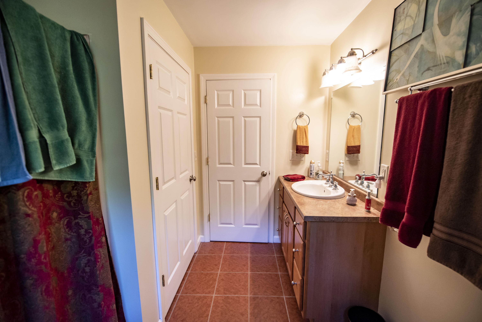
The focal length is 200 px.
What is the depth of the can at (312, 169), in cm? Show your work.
Edges: (312, 160), (311, 177)
Actual size ≈ 21.4 cm
Apparent size = √((312 - 311)² + (177 - 160)²) = 17 px
Distance from the camera = focal length × actual size / apparent size = 200 × 21.4 / 17 = 251.8 cm
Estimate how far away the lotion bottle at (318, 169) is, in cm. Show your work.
Edges: (319, 161), (317, 179)
Actual size ≈ 21.1 cm
Apparent size = √((319 - 317)² + (179 - 161)²) = 18 px
Distance from the camera = focal length × actual size / apparent size = 200 × 21.1 / 18 = 234.4 cm
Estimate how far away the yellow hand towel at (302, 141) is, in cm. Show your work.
Edges: (302, 125), (302, 153)
Actual size ≈ 33.1 cm
Apparent size = 153 - 125 = 28 px
Distance from the camera = focal length × actual size / apparent size = 200 × 33.1 / 28 = 236.4 cm
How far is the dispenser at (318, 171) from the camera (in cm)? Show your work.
Edges: (319, 161), (317, 179)
Actual size ≈ 21.1 cm
Apparent size = √((319 - 317)² + (179 - 161)²) = 18 px
Distance from the camera = focal length × actual size / apparent size = 200 × 21.1 / 18 = 234.4 cm
